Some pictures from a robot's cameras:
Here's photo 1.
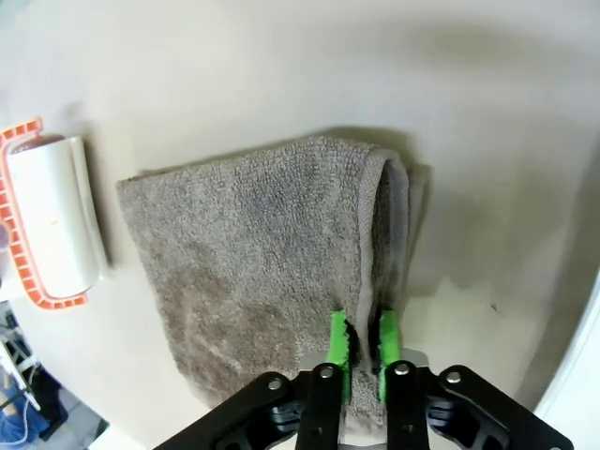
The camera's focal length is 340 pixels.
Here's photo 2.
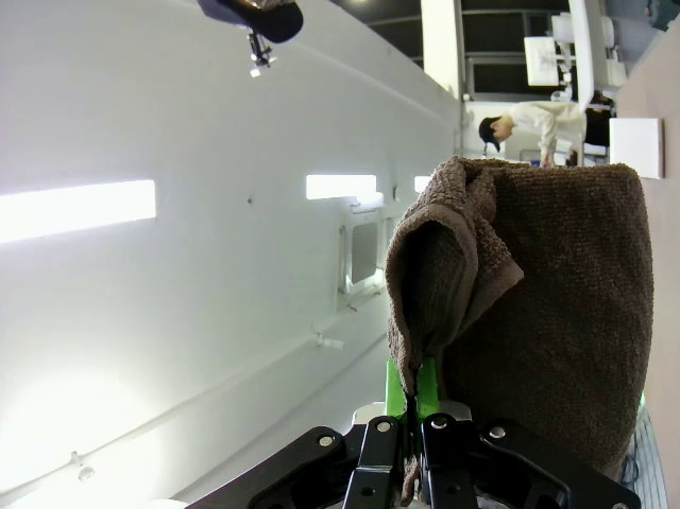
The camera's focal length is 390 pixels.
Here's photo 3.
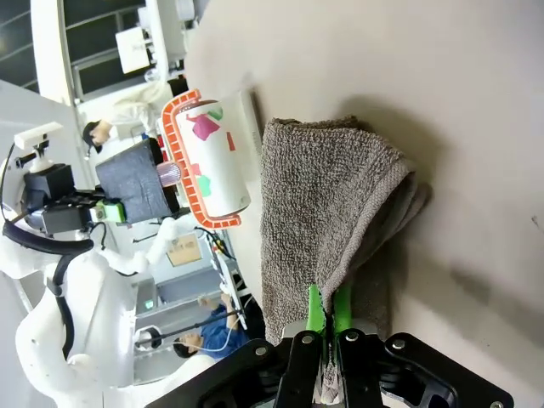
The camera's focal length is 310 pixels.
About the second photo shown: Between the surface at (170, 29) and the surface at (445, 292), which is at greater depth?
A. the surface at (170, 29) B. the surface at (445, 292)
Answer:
A. the surface at (170, 29)
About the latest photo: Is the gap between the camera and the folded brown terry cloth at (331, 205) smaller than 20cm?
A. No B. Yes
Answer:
B. Yes
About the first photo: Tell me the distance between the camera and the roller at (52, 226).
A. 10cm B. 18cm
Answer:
B. 18cm
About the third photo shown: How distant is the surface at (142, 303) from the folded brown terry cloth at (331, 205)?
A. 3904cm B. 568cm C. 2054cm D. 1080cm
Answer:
B. 568cm
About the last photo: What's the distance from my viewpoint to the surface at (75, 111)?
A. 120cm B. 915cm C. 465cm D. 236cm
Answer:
C. 465cm
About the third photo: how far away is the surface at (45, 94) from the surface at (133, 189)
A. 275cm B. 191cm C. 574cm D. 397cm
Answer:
C. 574cm
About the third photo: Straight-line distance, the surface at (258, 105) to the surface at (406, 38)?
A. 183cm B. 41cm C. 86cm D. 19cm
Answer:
D. 19cm
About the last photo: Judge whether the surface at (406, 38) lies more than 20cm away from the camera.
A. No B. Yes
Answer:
A. No
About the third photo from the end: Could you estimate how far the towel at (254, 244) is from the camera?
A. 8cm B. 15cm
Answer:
B. 15cm
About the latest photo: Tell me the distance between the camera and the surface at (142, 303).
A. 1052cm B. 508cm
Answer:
B. 508cm
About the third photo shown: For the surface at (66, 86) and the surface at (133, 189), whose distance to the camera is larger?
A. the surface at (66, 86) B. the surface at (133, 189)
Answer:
A. the surface at (66, 86)
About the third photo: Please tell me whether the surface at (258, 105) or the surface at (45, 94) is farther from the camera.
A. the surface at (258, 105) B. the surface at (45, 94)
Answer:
B. the surface at (45, 94)
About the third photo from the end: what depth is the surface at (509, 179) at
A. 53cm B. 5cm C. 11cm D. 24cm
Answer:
C. 11cm
